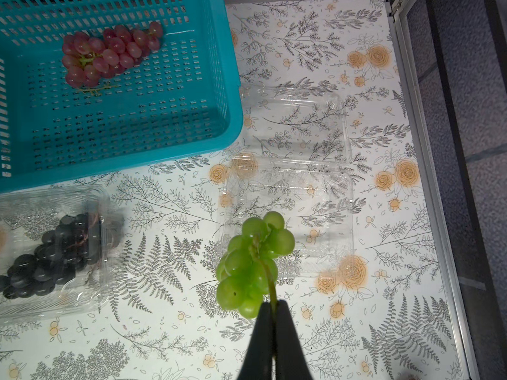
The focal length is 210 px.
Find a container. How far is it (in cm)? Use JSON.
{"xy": [303, 189], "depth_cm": 33.1}
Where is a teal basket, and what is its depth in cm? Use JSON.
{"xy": [46, 134], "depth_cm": 31.3}
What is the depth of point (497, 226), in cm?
30.5
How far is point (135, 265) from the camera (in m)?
0.30
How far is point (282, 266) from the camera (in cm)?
31.3
